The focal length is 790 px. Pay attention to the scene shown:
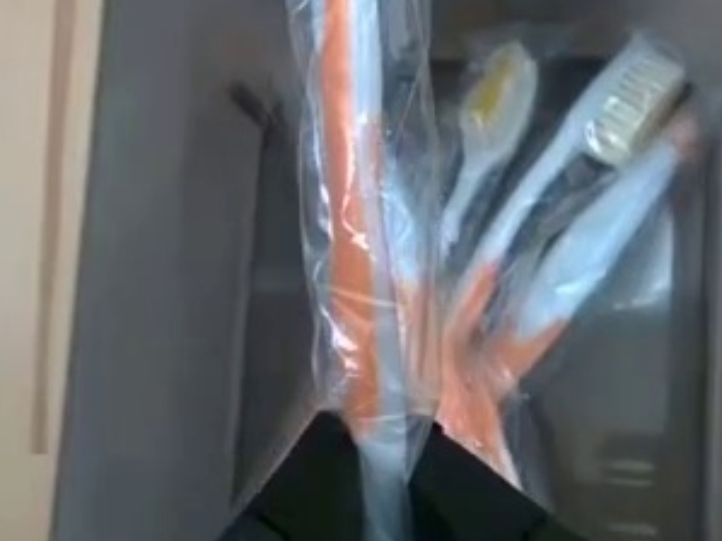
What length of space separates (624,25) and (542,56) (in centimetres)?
2.5

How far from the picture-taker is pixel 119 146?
0.772 feet

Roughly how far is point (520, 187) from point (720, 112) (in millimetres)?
58

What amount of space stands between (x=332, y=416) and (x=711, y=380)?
0.435ft

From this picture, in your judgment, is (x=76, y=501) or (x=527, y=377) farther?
(x=76, y=501)

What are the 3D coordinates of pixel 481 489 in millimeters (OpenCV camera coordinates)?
(12, 22, 80)

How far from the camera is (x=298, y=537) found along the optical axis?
0.068 meters

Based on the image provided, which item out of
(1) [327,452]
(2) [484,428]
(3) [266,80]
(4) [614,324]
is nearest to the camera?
(1) [327,452]

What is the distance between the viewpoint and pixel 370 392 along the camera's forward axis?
101 millimetres

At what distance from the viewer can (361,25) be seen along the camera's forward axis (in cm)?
11.3

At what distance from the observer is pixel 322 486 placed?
0.259ft

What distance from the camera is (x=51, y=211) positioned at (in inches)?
9.27

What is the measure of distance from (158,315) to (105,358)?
2.1 cm

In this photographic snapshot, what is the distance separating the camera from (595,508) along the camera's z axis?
0.645 feet

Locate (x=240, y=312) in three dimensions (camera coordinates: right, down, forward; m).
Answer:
(-0.035, 0.012, 0.220)

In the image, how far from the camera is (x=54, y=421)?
224 millimetres

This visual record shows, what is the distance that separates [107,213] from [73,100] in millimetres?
39

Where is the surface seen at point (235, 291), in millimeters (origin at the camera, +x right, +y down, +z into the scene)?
(-36, 6, 222)

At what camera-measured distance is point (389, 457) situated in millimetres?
89

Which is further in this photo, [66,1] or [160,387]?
[66,1]

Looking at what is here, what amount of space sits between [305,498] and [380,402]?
25mm

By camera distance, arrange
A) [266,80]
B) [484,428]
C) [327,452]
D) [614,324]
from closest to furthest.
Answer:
[327,452] → [484,428] → [614,324] → [266,80]
